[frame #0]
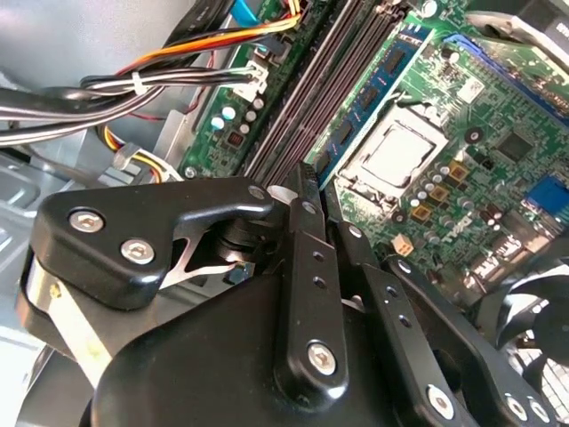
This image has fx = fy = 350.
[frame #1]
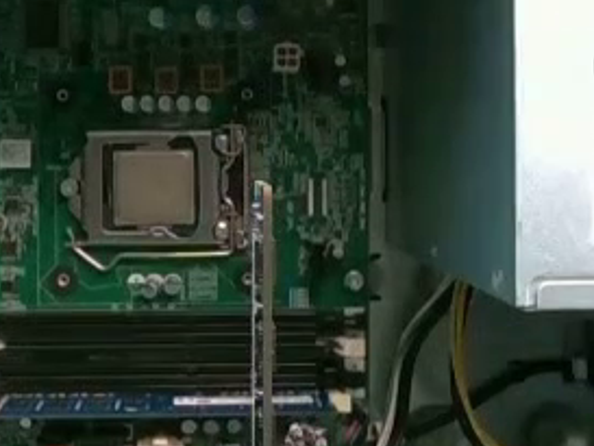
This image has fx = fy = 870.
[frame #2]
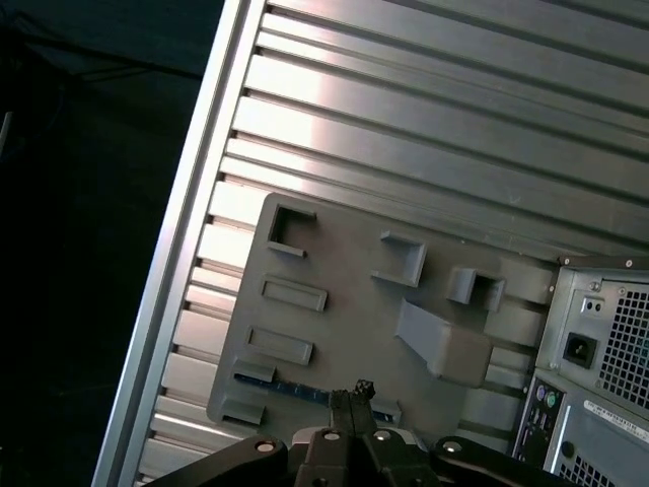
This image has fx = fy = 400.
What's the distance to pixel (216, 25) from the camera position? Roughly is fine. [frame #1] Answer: 0.35 metres
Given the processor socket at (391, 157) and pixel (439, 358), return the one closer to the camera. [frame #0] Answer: Pixel (439, 358)
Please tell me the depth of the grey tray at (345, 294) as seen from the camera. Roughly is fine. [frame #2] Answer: 0.35 metres
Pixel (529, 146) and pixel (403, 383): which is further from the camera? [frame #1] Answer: Pixel (403, 383)
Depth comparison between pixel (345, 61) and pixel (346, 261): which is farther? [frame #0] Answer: Pixel (345, 61)
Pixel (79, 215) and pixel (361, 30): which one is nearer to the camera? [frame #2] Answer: Pixel (361, 30)
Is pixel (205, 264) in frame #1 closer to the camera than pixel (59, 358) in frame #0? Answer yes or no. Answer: No
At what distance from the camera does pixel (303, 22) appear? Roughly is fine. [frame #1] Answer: 0.35 metres
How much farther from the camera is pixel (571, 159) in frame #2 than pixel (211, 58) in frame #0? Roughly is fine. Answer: 0.16 metres
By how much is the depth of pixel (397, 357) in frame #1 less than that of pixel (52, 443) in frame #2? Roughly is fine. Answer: 0.80 metres
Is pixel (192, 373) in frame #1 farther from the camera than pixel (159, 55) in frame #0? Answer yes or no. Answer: Yes
